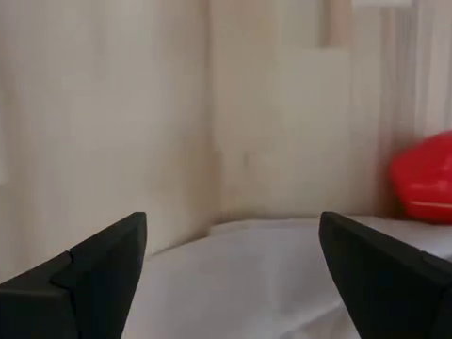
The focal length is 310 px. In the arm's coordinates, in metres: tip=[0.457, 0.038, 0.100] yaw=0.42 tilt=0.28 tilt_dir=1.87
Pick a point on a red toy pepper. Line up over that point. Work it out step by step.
Red toy pepper: at (451, 174)
Going straight down, the gripper lands at: (219, 186)
Gap right in the picture ≈ 0.137 m
Gap up in the picture ≈ 0.012 m
Picture right, in the arm's axes = (cos(yaw), sin(yaw)) = (cos(0.42), sin(0.42)) = (0.913, 0.408)
Picture up, in the arm's axes = (-sin(yaw), cos(yaw)) = (-0.408, 0.913)
Move = gap right * picture right + gap up * picture up = 0.137 * (0.913, 0.408) + 0.012 * (-0.408, 0.913) = (0.120, 0.067) m
Target = tip + move = (0.457, 0.038) + (0.120, 0.067) = (0.577, 0.105) m
Length of the move = sqrt(0.120^2 + 0.067^2) = 0.137 m
Lined up already (within 0.02 m)? 0.137 >= 0.02, so no
